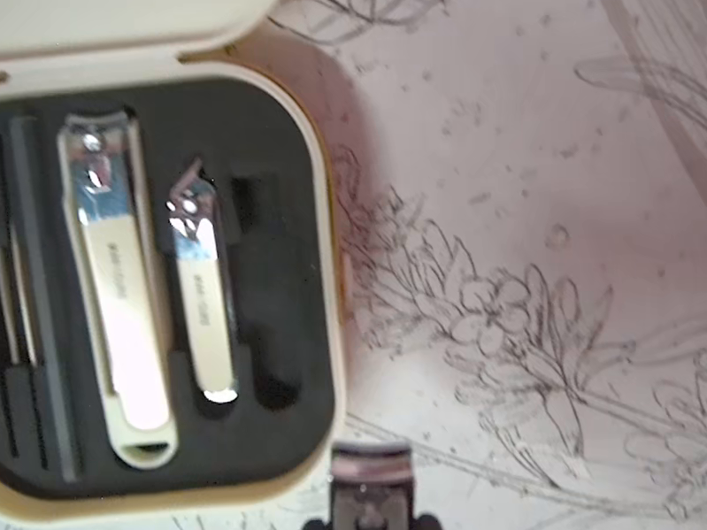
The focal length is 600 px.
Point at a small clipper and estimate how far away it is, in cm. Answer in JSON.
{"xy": [195, 225], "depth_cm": 15.0}
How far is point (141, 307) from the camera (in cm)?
15.0
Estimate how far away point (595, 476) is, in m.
0.170
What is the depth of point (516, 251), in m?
0.165
